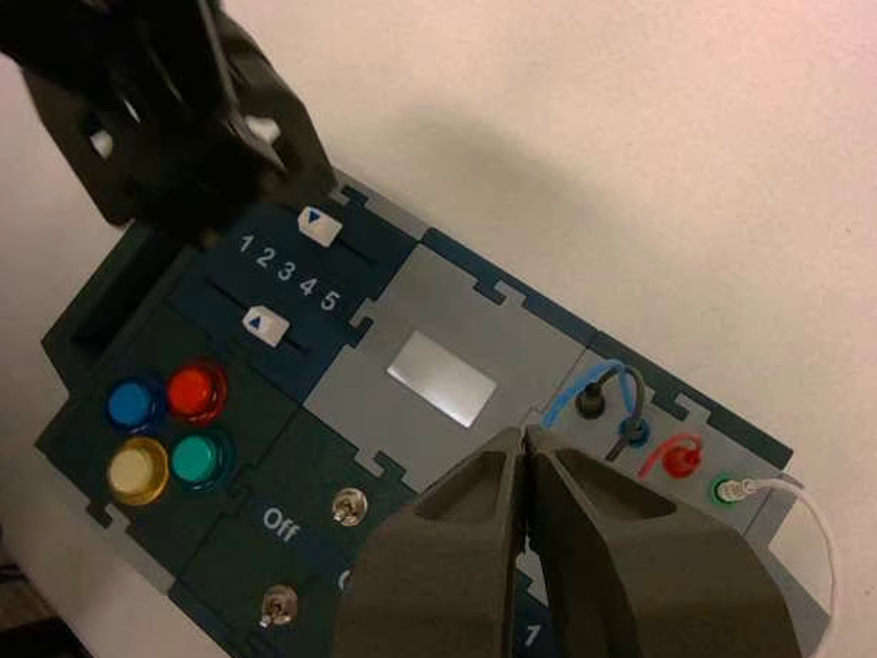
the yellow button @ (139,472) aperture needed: 2.8 centimeters
